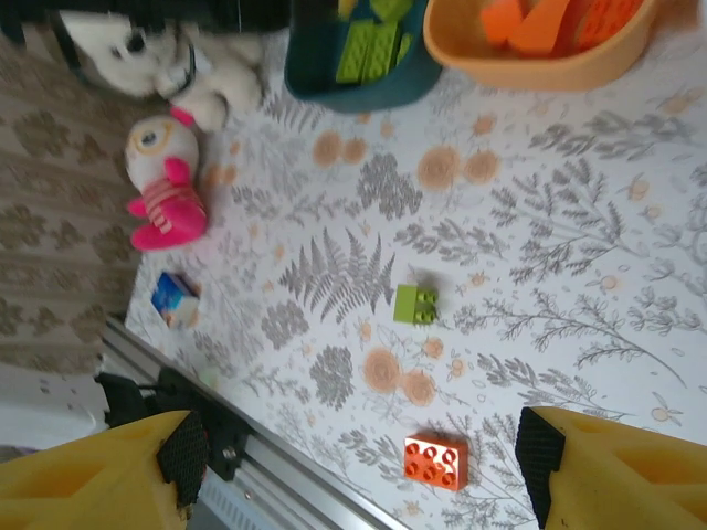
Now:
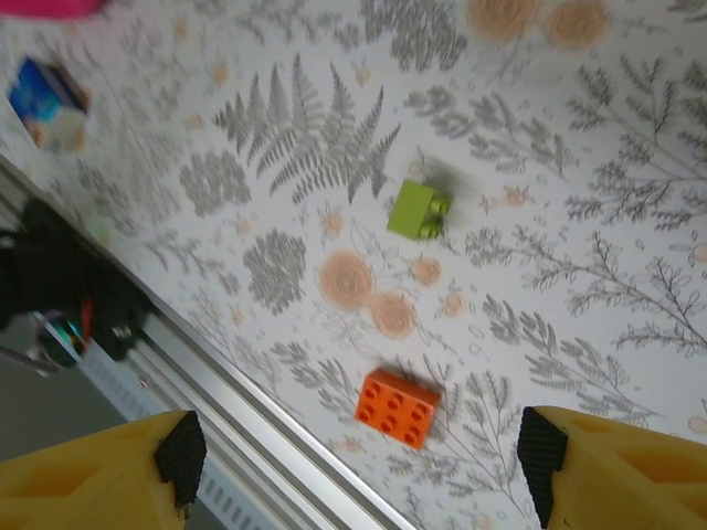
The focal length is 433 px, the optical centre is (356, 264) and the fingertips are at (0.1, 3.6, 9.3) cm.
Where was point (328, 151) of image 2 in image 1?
[353, 282]
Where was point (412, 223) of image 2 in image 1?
[408, 312]
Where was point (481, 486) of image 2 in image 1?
[519, 519]
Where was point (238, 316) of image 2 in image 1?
[311, 419]
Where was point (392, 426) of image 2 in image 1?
[432, 475]
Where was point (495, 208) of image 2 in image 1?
[466, 290]
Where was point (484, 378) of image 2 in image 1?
[494, 420]
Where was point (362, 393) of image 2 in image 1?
[405, 452]
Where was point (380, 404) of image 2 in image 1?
[419, 458]
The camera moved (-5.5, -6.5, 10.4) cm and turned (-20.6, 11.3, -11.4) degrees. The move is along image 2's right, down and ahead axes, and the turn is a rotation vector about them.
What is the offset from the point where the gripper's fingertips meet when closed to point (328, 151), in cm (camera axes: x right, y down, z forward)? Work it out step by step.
Same point in image 1: (353, 282)
Lens distortion: small
Without the rotation = (353, 282) rotated by (20.6, -11.3, 11.4) degrees = (276, 111)
Disparity in x = 276 - 328 = -52 px
Pixels from centre = 276 - 356 = -80 px
Depth = (focal length * move right - pixels from centre * move ahead) / disparity = (433 * (-5.5) - (-80) * 10.4) / (-52) = (-2381.5 - (-832)) / (-52) = -1549.5 / (-52) = 29.8 cm
Right of the camera = (x - centre x) * depth / focal length = (328 - 356) * 29.8 / 433 = -1.9 cm
Down from the camera = (y - centre y) * depth / focal length = (151 - 264) * 29.8 / 433 = -7.8 cm
From the fingertips = (right, down, depth) - fingertips = (-1.9, -7.8, 29.8) - (0.1, 3.6, 9.3) = (-2.0, -11.4, 20.5) cm
Is that point where the fingertips would close? no
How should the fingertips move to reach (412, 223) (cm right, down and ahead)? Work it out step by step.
Same point in image 1: (408, 312)
Lens distortion: small
Without the rotation = (408, 312) rotated by (20.6, -11.3, 11.4) degrees = (327, 155)
Disparity in x = 327 - 412 = -85 px
Pixels from centre = 327 - 356 = -29 px
Depth = (focal length * move right - pixels from centre * move ahead) / disparity = (433 * (-5.5) - (-29) * 10.4) / (-85) = (-2381.5 - (-301.6)) / (-85) = -2079.9 / (-85) = 24.5 cm
Right of the camera = (x - centre x) * depth / focal length = (412 - 356) * 24.5 / 433 = 3.2 cm
Down from the camera = (y - centre y) * depth / focal length = (223 - 264) * 24.5 / 433 = -2.3 cm
From the fingertips = (right, down, depth) - fingertips = (3.2, -2.3, 24.5) - (0.1, 3.6, 9.3) = (3.1, -5.9, 15.2) cm
Is that point where the fingertips would close? no
